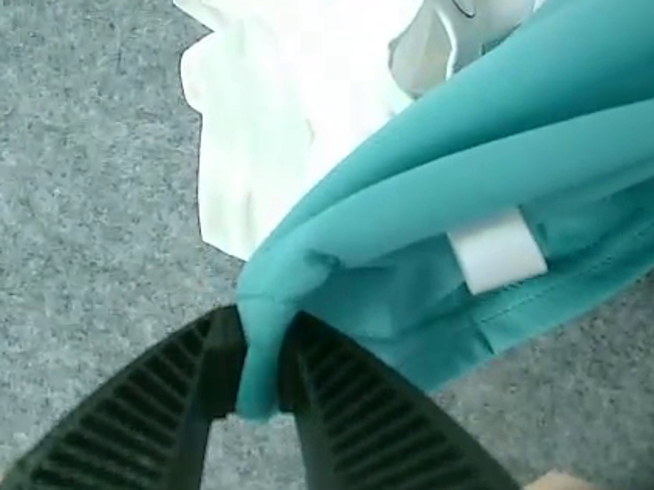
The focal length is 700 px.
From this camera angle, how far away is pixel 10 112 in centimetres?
26.4

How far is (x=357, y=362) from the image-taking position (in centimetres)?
11.5

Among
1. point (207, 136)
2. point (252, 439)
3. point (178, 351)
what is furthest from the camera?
point (252, 439)

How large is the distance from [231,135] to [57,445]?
122 mm

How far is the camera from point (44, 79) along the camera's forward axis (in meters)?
0.26

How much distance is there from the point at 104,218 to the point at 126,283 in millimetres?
26

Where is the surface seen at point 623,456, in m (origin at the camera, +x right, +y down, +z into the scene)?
(0.095, 0.067, 0.232)

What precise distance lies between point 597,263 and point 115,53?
0.592 feet

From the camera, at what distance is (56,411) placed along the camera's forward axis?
0.28 m

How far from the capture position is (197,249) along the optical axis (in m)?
0.26

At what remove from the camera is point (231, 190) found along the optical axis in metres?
0.21

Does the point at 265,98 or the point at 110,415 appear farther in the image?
the point at 265,98

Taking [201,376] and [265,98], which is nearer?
[201,376]

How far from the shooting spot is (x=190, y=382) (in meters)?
0.11

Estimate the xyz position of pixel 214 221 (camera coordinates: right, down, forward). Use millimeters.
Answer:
(-36, -7, 223)

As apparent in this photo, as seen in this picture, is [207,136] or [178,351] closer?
[178,351]

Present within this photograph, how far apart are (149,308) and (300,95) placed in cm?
11.3

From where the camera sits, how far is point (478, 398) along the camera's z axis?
24.2 centimetres

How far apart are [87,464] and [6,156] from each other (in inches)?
8.26

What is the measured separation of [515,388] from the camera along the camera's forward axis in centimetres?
23.8

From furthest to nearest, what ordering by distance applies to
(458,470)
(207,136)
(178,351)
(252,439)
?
(252,439) → (207,136) → (178,351) → (458,470)

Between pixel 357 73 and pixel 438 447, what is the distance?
0.355 ft

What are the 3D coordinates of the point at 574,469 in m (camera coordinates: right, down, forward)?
(0.080, 0.072, 0.235)
